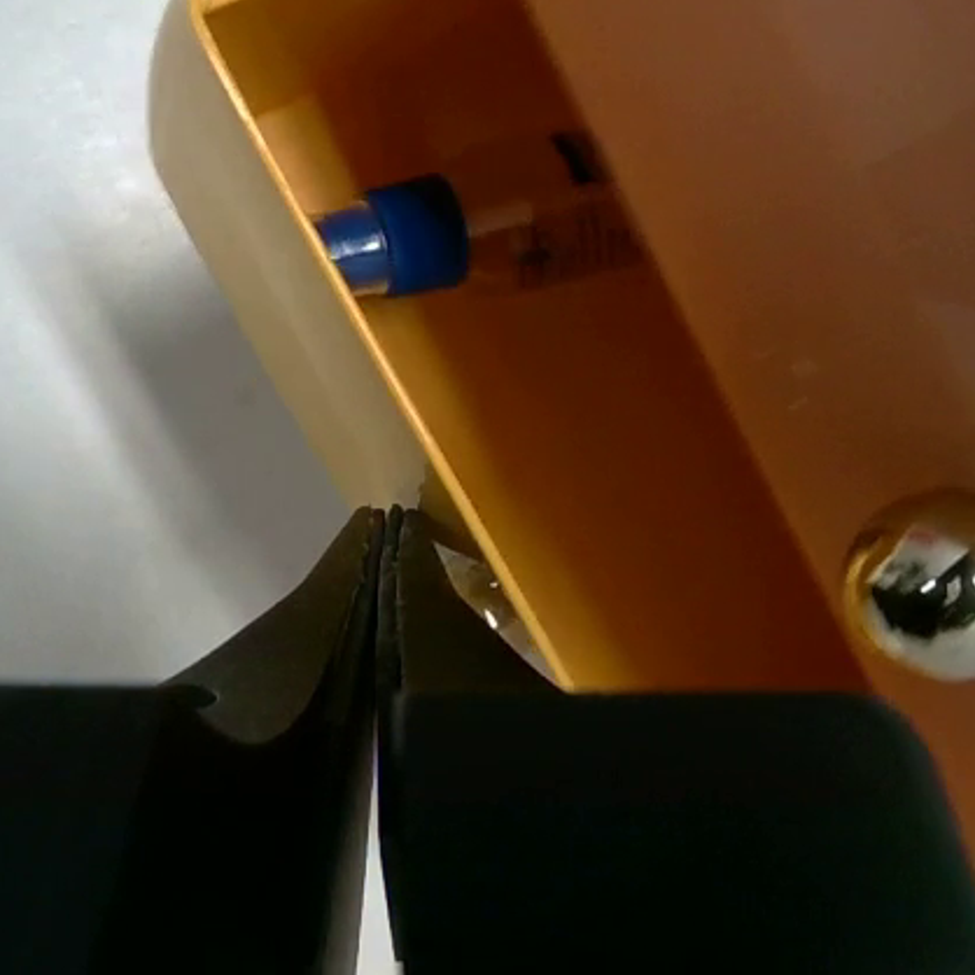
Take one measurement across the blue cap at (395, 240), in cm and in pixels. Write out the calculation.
Actual span: about 2.0 cm
Edge pixels: (381, 187), (409, 293)
Span in the image = sqrt((409 - 381)^2 + (293 - 187)^2) = 110 px
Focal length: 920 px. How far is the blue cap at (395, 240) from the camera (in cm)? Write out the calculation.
Distance from the camera = focal length * actual span / span in the image = 920 * 2.0 / 110 = 16.7 cm
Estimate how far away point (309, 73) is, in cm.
17.3
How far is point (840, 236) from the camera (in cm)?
10.3
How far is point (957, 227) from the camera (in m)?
0.090
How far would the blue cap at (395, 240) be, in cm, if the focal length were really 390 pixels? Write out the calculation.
Distance from the camera = focal length * actual span / span in the image = 390 * 2.0 / 110 = 7.1 cm
